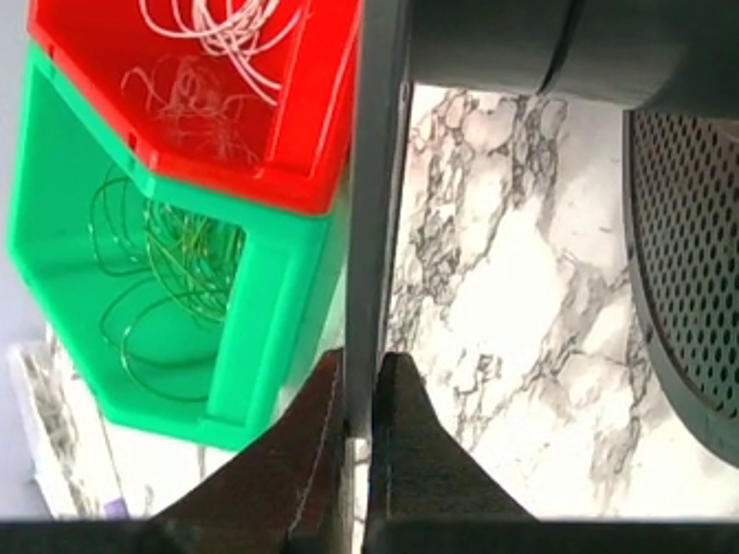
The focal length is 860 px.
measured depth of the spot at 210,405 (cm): 37.6
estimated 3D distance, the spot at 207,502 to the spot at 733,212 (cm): 10.3
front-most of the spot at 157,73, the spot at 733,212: spot at 733,212
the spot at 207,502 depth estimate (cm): 8.4
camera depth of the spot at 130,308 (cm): 43.2
